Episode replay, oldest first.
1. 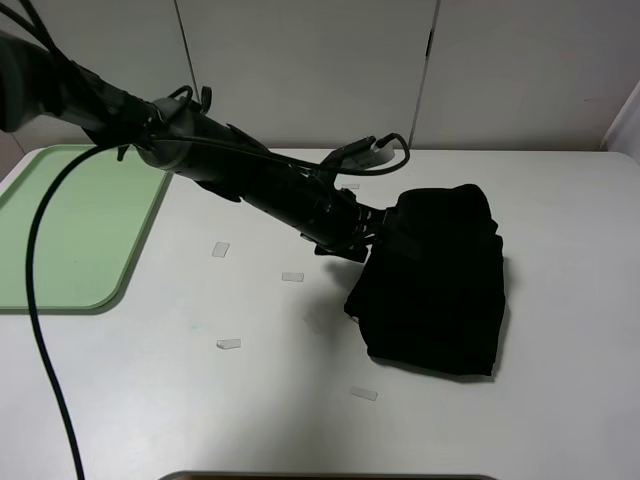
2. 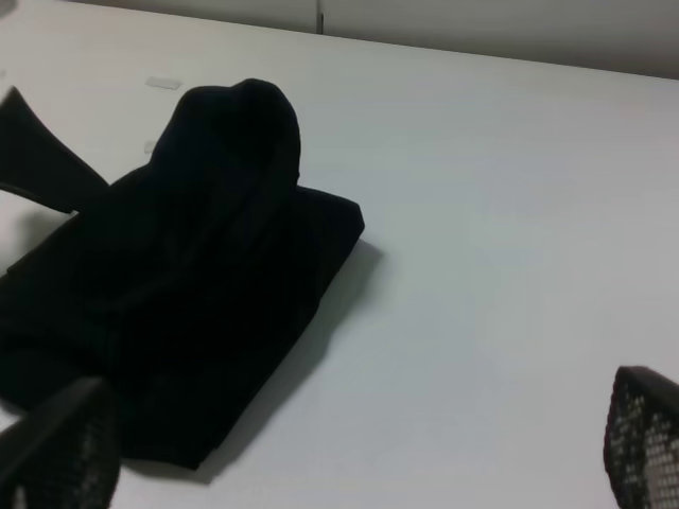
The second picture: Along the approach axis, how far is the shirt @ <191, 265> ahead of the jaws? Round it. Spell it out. Twenty-two centimetres
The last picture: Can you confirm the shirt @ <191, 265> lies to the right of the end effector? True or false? False
